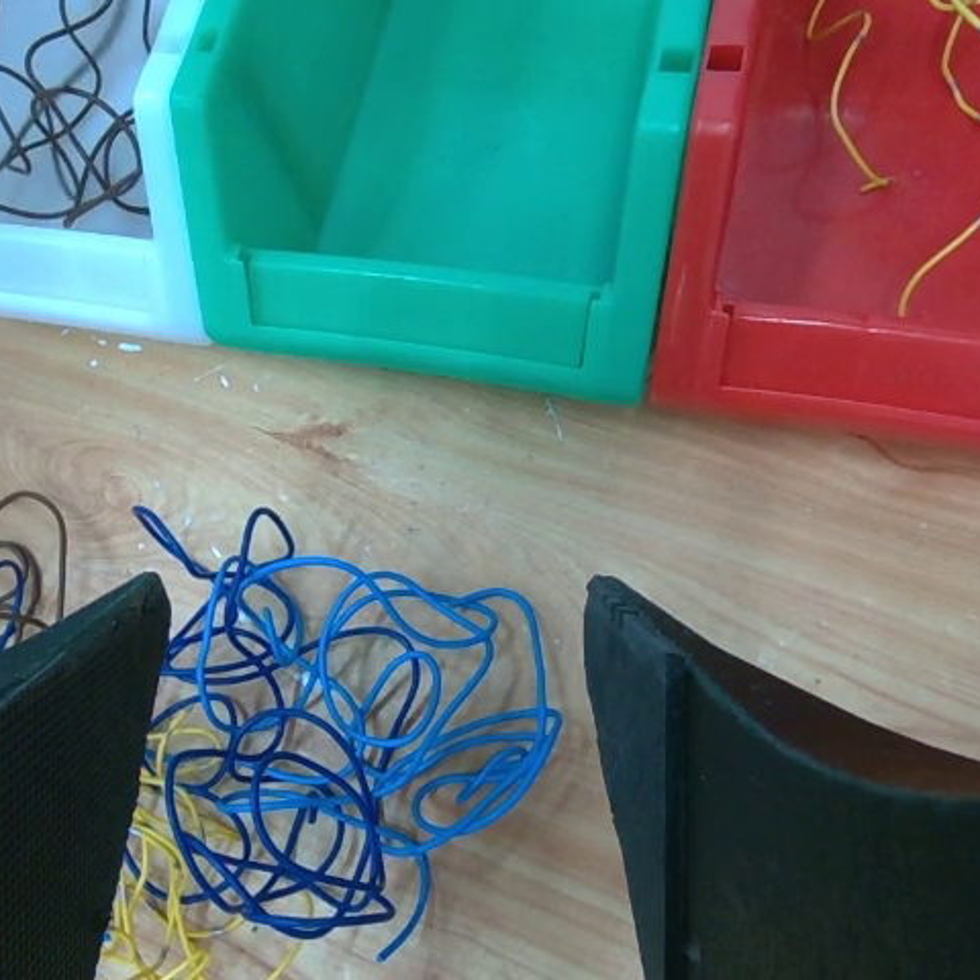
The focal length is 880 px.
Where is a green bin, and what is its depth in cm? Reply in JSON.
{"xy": [429, 143], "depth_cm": 28.3}
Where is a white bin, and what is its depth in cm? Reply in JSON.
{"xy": [99, 274], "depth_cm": 24.9}
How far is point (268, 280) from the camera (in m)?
0.231
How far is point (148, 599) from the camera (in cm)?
13.6
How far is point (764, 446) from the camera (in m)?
0.234
